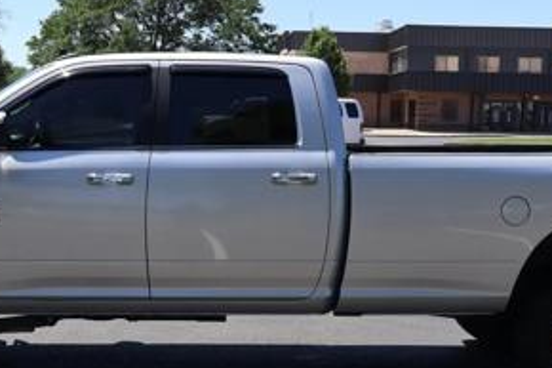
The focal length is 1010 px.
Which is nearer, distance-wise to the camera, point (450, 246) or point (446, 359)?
point (450, 246)

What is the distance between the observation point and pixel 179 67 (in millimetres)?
6117

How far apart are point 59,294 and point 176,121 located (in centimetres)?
123

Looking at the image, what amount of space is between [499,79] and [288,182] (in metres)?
71.1

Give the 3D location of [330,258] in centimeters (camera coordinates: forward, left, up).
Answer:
(597, -32, -44)

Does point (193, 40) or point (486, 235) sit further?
point (193, 40)

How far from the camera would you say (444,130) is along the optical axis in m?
74.0

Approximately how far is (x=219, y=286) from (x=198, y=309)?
19cm

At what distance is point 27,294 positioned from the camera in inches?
232

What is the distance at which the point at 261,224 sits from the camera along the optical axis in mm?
5883

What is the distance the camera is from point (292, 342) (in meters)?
7.79

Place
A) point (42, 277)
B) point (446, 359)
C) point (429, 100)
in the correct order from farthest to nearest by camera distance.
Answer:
1. point (429, 100)
2. point (446, 359)
3. point (42, 277)

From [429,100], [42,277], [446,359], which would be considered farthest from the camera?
[429,100]

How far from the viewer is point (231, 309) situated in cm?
600

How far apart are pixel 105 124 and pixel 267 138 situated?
96 cm

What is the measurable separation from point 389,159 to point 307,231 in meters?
0.64

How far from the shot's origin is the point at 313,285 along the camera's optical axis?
6005mm

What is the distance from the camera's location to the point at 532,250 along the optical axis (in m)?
6.05

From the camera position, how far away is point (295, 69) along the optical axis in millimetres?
6256

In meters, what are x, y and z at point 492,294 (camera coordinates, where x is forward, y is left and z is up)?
(6.12, -1.30, -0.67)

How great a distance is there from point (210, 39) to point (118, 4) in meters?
7.38

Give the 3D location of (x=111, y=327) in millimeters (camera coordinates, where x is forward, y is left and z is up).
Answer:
(8217, 1347, -1167)
